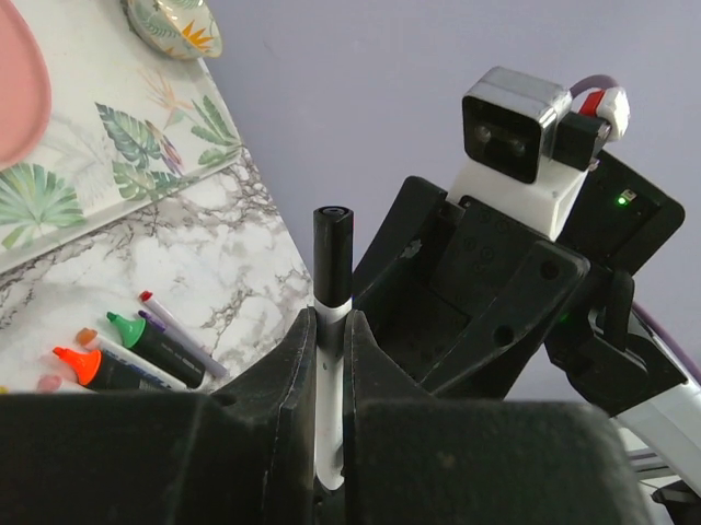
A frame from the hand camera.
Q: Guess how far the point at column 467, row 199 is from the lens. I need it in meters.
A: 0.218 meters or so.
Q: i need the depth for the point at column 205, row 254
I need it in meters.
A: Maybe 0.447 meters.
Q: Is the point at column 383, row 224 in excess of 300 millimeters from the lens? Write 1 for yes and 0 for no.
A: 0
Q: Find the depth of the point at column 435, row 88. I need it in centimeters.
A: Roughly 57.7 centimeters from the viewpoint.
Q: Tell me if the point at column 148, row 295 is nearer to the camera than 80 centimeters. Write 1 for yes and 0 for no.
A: 1
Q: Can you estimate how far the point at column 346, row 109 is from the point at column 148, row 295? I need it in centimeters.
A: It comes to 39.3 centimeters.
